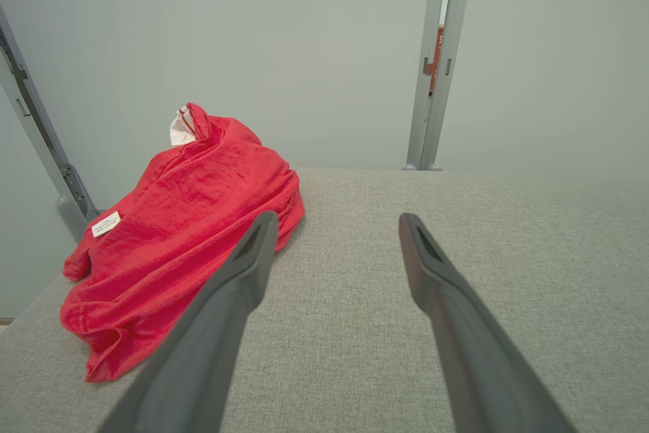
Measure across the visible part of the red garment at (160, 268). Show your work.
True size ≈ 24.1 cm
Opposite edges: (89, 358), (261, 143)
Apparent size = √((261 − 89)² + (358 − 143)²) = 275 px
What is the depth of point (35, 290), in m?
0.597
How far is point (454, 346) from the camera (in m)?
0.063
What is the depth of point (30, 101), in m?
0.729
